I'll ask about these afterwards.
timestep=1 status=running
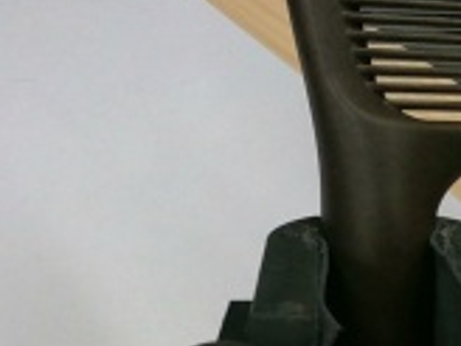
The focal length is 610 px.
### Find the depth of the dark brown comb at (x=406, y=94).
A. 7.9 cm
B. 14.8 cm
A. 7.9 cm

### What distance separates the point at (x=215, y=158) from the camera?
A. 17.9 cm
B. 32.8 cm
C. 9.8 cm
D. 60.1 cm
B. 32.8 cm

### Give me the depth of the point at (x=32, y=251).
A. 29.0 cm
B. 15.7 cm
A. 29.0 cm

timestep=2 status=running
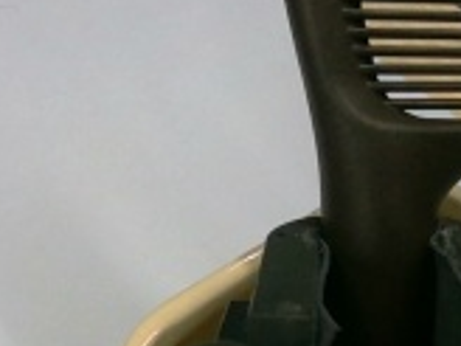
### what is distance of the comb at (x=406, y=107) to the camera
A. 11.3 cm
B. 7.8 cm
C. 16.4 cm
B. 7.8 cm

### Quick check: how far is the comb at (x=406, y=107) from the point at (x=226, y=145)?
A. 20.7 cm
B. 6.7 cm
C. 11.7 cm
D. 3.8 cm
A. 20.7 cm

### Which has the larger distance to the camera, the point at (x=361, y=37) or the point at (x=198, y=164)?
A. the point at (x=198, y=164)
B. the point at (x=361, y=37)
A. the point at (x=198, y=164)

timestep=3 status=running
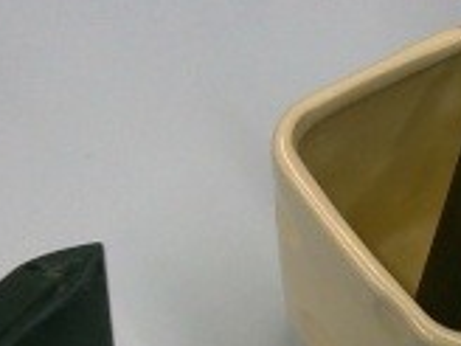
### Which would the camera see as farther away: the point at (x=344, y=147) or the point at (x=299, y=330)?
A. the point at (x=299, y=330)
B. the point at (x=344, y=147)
A. the point at (x=299, y=330)

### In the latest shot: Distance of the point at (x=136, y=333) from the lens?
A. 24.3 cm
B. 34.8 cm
A. 24.3 cm

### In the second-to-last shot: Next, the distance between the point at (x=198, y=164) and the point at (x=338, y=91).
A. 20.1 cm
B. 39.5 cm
A. 20.1 cm

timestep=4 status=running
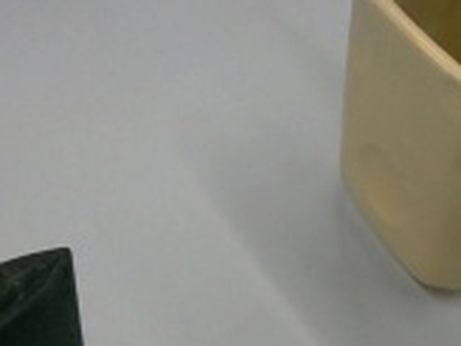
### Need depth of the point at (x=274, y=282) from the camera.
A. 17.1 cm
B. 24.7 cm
B. 24.7 cm

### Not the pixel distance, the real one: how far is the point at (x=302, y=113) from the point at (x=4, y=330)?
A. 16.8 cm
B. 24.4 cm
B. 24.4 cm

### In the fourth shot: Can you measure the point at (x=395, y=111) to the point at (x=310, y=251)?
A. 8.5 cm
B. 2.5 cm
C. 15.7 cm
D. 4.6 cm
A. 8.5 cm

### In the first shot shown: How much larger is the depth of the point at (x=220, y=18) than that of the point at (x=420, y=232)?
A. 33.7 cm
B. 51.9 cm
A. 33.7 cm

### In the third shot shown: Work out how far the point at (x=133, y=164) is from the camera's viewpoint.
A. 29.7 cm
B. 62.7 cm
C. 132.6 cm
A. 29.7 cm

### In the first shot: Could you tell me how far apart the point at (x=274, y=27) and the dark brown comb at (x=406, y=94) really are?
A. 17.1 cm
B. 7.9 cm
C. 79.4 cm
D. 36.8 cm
D. 36.8 cm

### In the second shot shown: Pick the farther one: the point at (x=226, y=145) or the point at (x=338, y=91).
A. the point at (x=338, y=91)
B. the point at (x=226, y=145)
B. the point at (x=226, y=145)

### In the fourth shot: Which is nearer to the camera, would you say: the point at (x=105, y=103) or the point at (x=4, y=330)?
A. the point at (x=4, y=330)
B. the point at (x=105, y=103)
A. the point at (x=4, y=330)

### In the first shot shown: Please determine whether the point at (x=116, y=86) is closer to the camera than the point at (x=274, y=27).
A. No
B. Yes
B. Yes

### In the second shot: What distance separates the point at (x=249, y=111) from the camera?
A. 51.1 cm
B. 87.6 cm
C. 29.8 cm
C. 29.8 cm

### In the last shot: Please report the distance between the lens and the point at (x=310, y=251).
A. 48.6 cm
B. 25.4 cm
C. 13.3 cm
B. 25.4 cm

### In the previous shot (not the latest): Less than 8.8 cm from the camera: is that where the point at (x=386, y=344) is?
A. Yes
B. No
B. No

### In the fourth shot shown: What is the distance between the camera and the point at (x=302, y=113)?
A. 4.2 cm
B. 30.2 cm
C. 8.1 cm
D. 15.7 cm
B. 30.2 cm

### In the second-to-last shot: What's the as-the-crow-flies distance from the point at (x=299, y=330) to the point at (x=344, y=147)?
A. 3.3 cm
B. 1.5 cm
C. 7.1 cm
C. 7.1 cm

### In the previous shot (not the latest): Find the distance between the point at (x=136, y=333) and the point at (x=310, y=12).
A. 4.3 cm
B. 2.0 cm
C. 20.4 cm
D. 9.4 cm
C. 20.4 cm

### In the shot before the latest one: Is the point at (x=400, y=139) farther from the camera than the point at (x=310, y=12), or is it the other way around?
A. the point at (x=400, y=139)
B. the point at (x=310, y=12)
B. the point at (x=310, y=12)

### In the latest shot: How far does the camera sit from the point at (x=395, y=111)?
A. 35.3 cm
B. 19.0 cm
B. 19.0 cm

